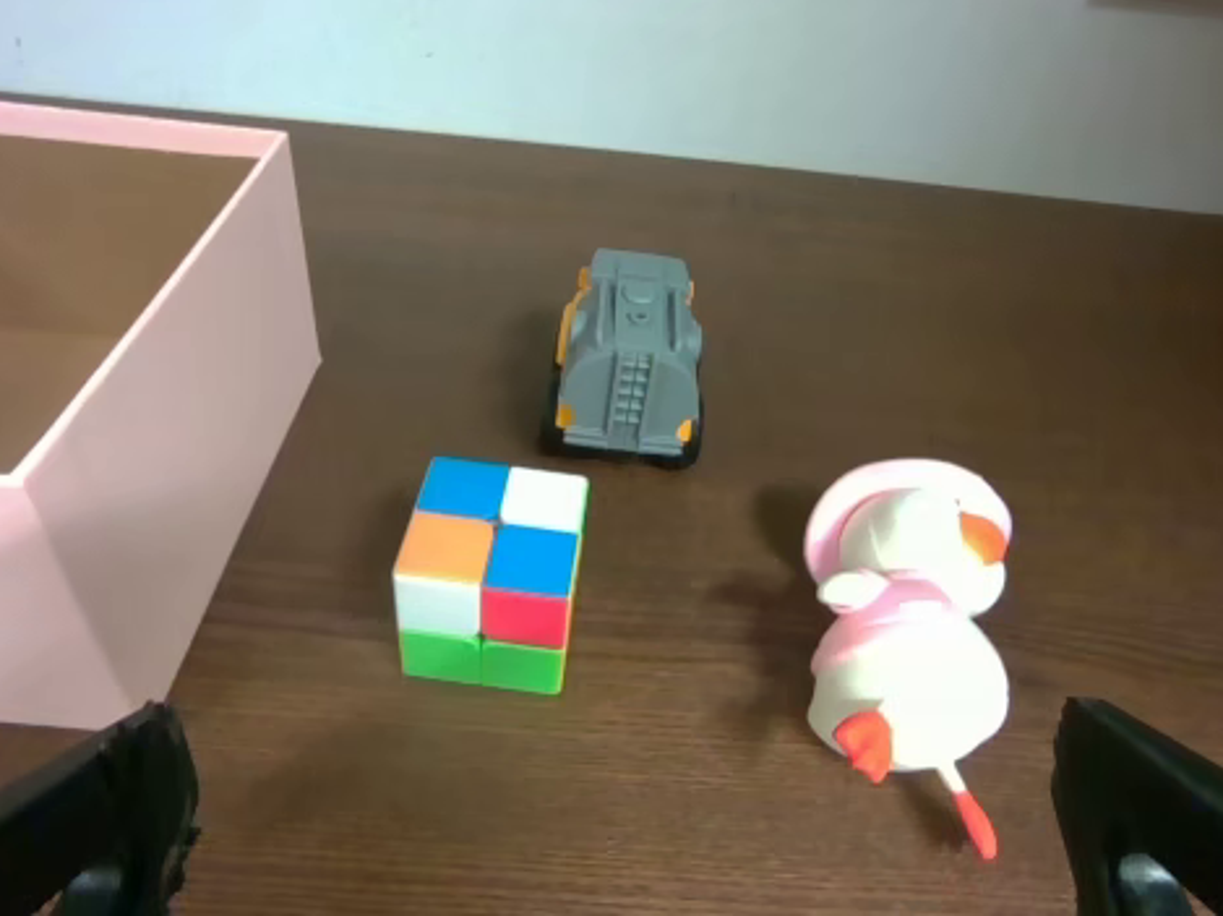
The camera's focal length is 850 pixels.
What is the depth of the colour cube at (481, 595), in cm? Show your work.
Real size ≈ 6.6 cm
Opposite edges: (470, 681), (500, 467)
Apparent size = √((500 - 470)² + (681 - 467)²) = 216 px
Distance from the camera = focal length · real size / apparent size = 850 · 6.6 / 216 = 26.0 cm
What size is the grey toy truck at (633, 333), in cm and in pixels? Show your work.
Real size ≈ 8.3 cm
Opposite edges: (620, 452), (643, 253)
Apparent size = √((643 - 620)² + (452 - 253)²) = 200 px
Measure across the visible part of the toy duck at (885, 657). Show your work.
Real size ≈ 5.3 cm
Opposite edges: (815, 656), (1000, 659)
Apparent size = √((1000 - 815)² + (659 - 656)²) = 185 px
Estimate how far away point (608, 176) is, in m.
0.563
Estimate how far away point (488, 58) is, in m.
0.557
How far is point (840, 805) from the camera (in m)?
0.248
